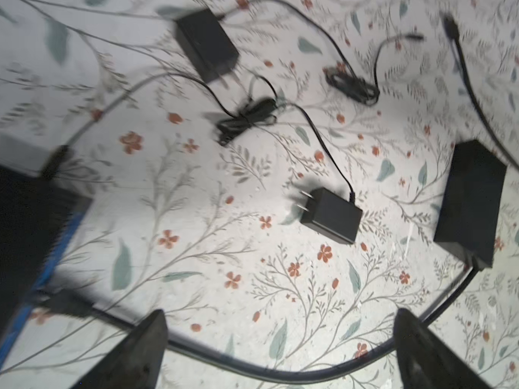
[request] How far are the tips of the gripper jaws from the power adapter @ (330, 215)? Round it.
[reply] 15 cm.
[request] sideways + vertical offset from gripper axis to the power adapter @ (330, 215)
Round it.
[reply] Right by 5 cm, down by 5 cm.
